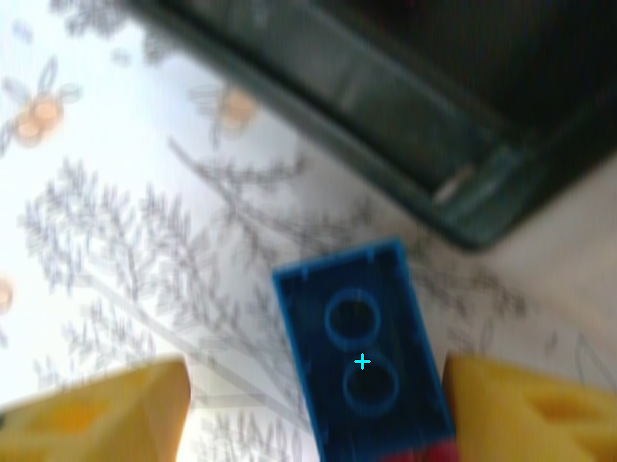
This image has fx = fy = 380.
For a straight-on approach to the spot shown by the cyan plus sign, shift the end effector 0.011 metres to the right and 0.007 metres up.
